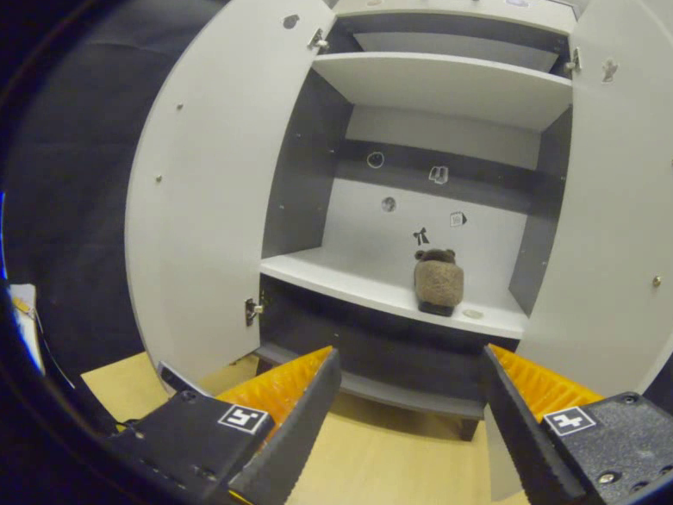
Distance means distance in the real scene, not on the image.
spatial distance the spot at [534, 109] to the spot at [357, 98] ... 414 millimetres
farther from lens, the spot at [413, 177] or the spot at [534, 109] ... the spot at [413, 177]
which farther the spot at [357, 98] or the spot at [641, 306] ... the spot at [357, 98]
nearest pick (the spot at [446, 328], the spot at [323, 96]) ... the spot at [323, 96]
the spot at [323, 96] → the spot at [305, 158] length ... 162 millimetres
the spot at [305, 158] range from camera ... 552 millimetres
dist the spot at [641, 306] to the spot at [446, 328] ... 525 millimetres
